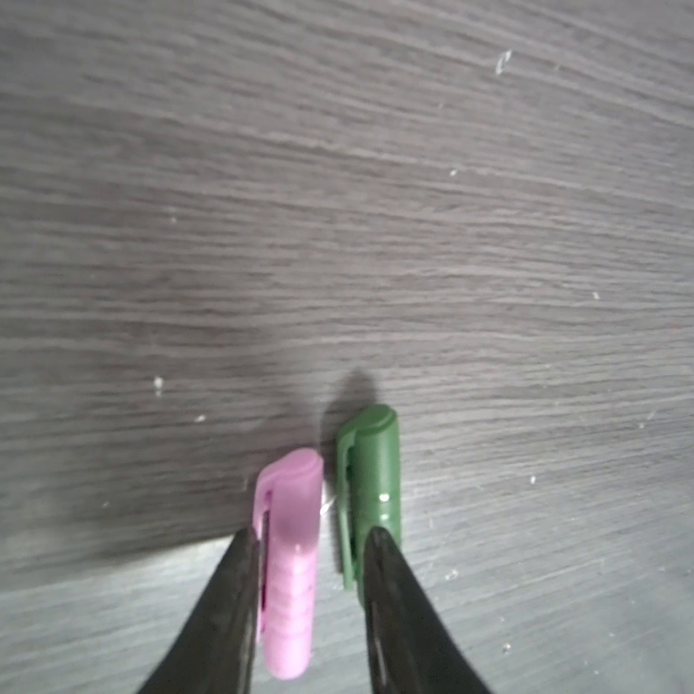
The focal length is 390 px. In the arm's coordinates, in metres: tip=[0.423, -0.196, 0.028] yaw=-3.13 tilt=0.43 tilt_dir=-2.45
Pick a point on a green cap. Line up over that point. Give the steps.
Green cap: at (371, 475)
Going straight down, the gripper lands at: (304, 552)
Gap right in the image ≈ 0.019 m
Gap up in the image ≈ 0.015 m
Image right, in the arm's axes = (cos(yaw), sin(yaw)) = (cos(-3.13), sin(-3.13)) = (-1.000, -0.012)
Image up, in the arm's axes = (-sin(yaw), cos(yaw)) = (0.012, -1.000)
Move = gap right × image right + gap up × image up = 0.019 × (-1.000, -0.012) + 0.015 × (0.012, -1.000) = (-0.019, -0.015) m
New position = tip + move = (0.423, -0.196) + (-0.019, -0.015) = (0.404, -0.211) m
Distance to move = √((-0.019)² + (-0.015)²) = 0.024 m
Lined up already (within 0.02 m)? 0.024 ≥ 0.02, so no
